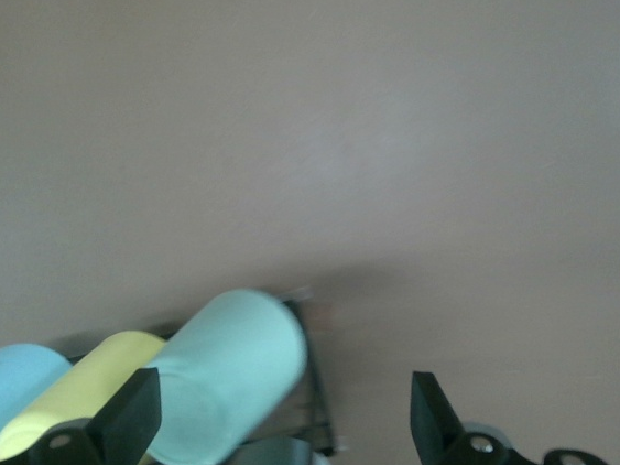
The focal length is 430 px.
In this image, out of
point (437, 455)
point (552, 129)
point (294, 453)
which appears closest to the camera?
point (437, 455)

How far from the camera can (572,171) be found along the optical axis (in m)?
0.348

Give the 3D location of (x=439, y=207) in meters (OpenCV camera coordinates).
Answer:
(0.108, -0.021, 0.352)

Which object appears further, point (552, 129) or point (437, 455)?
point (552, 129)

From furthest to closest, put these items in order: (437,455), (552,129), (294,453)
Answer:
1. (552,129)
2. (294,453)
3. (437,455)

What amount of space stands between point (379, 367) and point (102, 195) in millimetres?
274

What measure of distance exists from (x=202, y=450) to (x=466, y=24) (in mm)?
356

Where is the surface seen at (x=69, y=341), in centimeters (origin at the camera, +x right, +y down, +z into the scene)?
(-20.4, 9.2, 36.5)

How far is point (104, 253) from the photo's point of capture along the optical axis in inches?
14.18

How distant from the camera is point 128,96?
353 mm

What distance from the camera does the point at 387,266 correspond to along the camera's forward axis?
35.6 cm

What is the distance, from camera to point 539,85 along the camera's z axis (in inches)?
13.57

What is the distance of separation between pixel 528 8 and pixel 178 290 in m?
0.372

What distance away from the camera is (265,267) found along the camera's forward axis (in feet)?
1.175

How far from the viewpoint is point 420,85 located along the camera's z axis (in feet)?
1.139

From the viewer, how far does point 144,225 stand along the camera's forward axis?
358mm

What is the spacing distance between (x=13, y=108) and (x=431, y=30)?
1.157 ft

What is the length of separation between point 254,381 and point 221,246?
0.523 ft

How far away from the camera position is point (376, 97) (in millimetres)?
348

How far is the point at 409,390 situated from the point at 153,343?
0.213m

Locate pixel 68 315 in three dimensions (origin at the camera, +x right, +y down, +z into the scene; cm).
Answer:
(-20.4, 7.0, 36.4)

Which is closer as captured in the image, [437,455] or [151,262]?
[437,455]

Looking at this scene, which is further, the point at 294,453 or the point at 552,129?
the point at 552,129
